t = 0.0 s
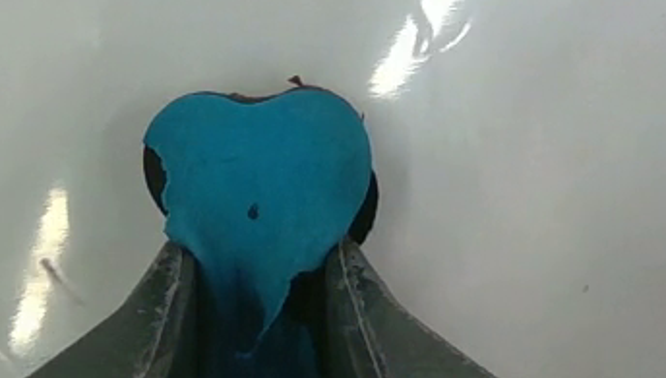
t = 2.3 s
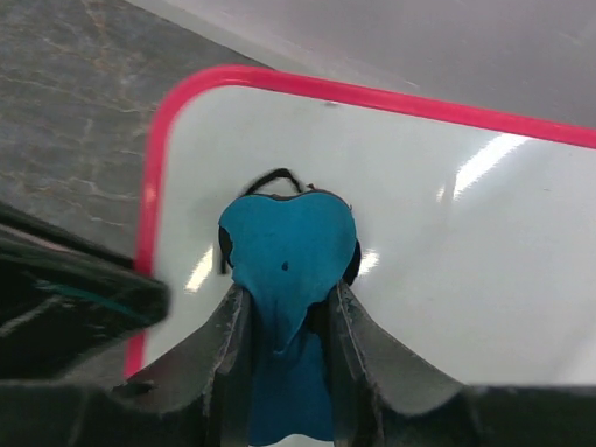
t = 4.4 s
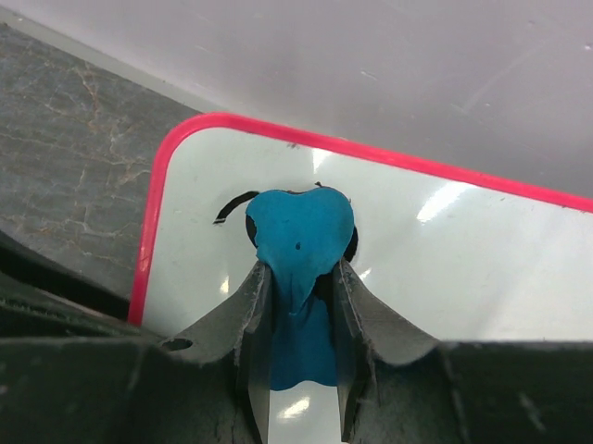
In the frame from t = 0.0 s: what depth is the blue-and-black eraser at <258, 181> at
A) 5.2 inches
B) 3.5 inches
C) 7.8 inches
A
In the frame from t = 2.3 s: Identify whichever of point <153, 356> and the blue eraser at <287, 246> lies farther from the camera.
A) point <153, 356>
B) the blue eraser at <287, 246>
A
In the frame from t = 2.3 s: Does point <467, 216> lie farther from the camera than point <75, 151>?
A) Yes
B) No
B
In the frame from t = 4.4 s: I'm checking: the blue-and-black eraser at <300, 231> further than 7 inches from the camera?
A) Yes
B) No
B
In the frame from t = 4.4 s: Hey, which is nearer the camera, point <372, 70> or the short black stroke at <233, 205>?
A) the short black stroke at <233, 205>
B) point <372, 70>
A
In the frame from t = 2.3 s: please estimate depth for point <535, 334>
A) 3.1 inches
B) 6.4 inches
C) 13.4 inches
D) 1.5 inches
B
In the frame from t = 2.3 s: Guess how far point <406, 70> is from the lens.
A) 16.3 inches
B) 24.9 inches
A
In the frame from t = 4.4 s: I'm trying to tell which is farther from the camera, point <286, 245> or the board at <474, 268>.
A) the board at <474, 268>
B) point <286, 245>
A
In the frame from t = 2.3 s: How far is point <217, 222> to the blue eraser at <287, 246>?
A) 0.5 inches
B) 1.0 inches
B
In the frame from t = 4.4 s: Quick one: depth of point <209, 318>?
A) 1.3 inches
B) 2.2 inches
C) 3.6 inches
C
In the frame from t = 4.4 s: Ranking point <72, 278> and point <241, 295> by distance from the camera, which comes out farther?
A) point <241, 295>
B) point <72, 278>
B
